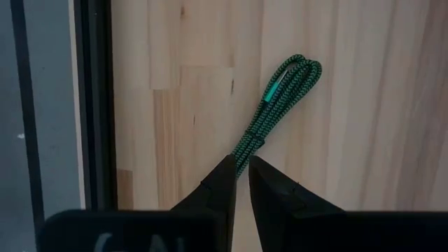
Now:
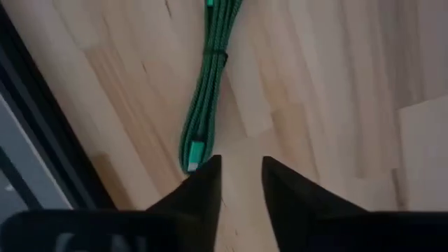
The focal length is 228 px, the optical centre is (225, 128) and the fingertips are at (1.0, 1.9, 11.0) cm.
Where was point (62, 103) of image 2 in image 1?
[117, 124]
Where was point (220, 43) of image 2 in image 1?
[262, 131]
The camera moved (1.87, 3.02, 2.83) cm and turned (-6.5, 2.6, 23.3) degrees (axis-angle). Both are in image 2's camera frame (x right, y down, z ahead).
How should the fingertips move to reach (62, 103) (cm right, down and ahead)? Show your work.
Same point in image 1: (117, 124)
Lens distortion: small
With the camera's turn undone = (117, 124) rotated by (6.5, -2.6, -23.3) degrees = (107, 145)
Disparity in x = 107 - 62 = 45 px
Pixels from centre = 107 - 225 = -118 px
Depth = (focal length × move right - pixels from centre × move ahead) / disparity = (228 × 1.87 - (-118) × 2.83) / 45 = (426.36 - (-333.94)) / 45 = 760.3 / 45 = 16.9 cm
Right of the camera ≈ -12.3 cm
Down from the camera ≈ -1.8 cm
Offset = (right, down, depth) - fingertips = (-12.3, -1.8, 16.9) - (1.0, 1.9, 11.0) = (-13.3, -3.7, 5.9) cm
Would closing now pinch that exact spot? no
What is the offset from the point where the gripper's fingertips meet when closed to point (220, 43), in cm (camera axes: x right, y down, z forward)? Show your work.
Same point in image 1: (262, 131)
Lens distortion: small
With the camera's turn undone = (262, 131) rotated by (6.5, -2.6, -23.3) degrees = (245, 93)
Disparity in y = 93 - 43 = 50 px
Pixels from centre = 93 - 128 = -35 px
Depth = (focal length × move down - pixels from centre × move ahead) / disparity = (228 × 3.02 - (-35) × 2.83) / 50 = (688.56 - (-99.05)) / 50 = 787.61 / 50 = 15.8 cm
Right of the camera = (x - centre x) × depth / focal length = (220 - 225) × 15.8 / 228 = -0.3 cm
Down from the camera = (y - centre y) × depth / focal length = (43 - 128) × 15.8 / 228 = -5.9 cm
Offset = (right, down, depth) - fingertips = (-0.3, -5.9, 15.8) - (1.0, 1.9, 11.0) = (-1.3, -7.8, 4.8) cm
Would closing now pinch that exact spot? no
